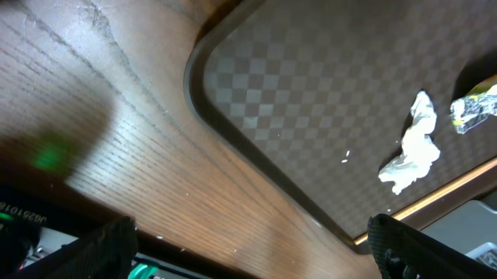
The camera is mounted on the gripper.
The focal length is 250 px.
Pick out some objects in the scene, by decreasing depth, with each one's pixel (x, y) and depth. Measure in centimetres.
gray plastic object: [473, 225]; 38.3 cm
crumpled white tissue: [418, 155]; 28.1 cm
dark brown tray: [317, 95]; 22.3 cm

